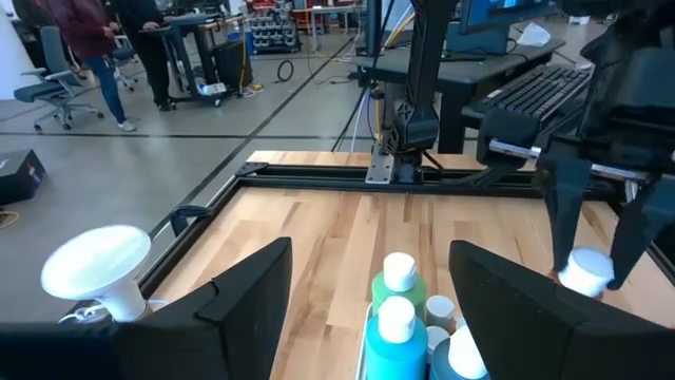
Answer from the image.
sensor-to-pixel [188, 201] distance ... 234.0cm.
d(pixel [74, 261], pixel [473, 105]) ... 86.3cm.
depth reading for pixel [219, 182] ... 254.4cm.
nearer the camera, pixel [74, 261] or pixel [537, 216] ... Pixel [74, 261].
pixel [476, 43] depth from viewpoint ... 101.3cm.
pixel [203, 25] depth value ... 383.5cm.
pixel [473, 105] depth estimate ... 87.5cm.
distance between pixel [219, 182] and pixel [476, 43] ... 204.3cm.
